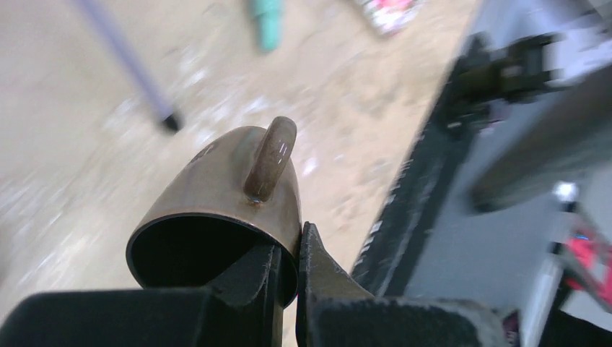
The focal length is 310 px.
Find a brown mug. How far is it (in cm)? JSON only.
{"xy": [228, 204], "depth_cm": 10.5}
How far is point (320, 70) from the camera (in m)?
0.41
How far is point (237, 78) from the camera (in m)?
0.35
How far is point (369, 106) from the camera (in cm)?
44.9
